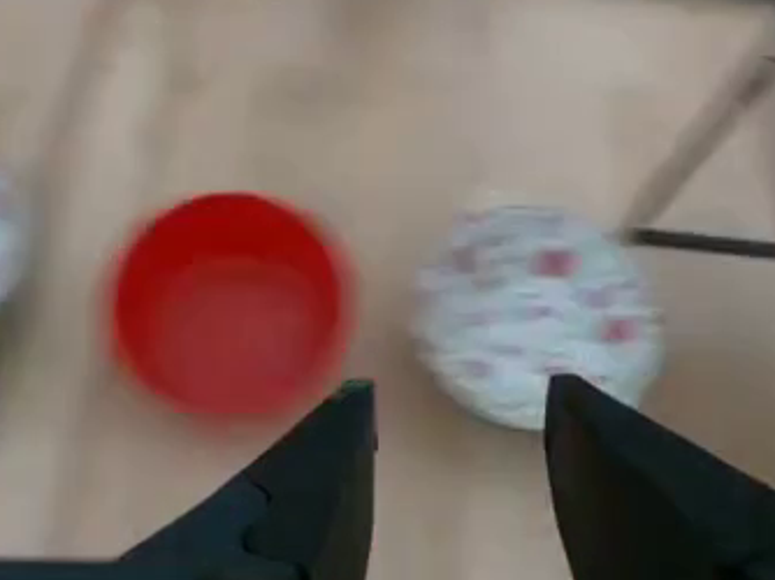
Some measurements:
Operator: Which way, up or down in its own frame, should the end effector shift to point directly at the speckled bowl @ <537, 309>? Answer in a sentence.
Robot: Shift down.
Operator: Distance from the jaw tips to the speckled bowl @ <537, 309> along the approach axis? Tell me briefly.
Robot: Around 11.2 inches forward.
